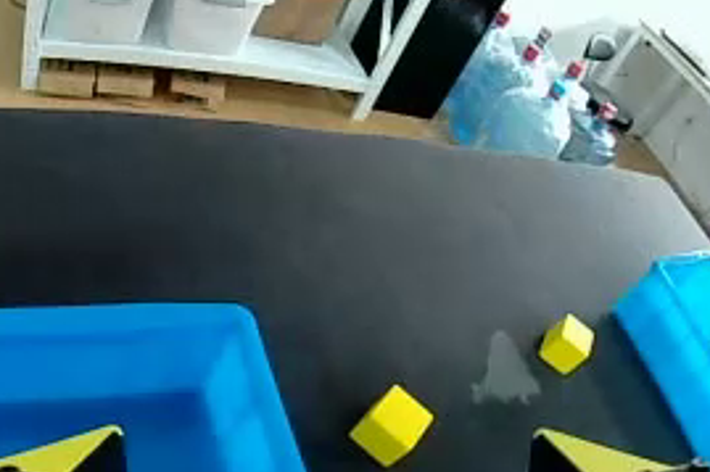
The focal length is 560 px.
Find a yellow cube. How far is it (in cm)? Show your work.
Location: (397, 420)
Opposite edges: (369, 451), (416, 401)
Span in the image = sqrt((416 - 369)**2 + (451 - 401)**2) = 69 px
Real span ~ 3.9 cm
Depth = focal length * real span / span in the image = 560 * 3.9 / 69 = 31.7 cm
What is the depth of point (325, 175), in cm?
45.5
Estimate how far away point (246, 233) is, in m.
0.380
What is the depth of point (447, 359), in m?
0.374
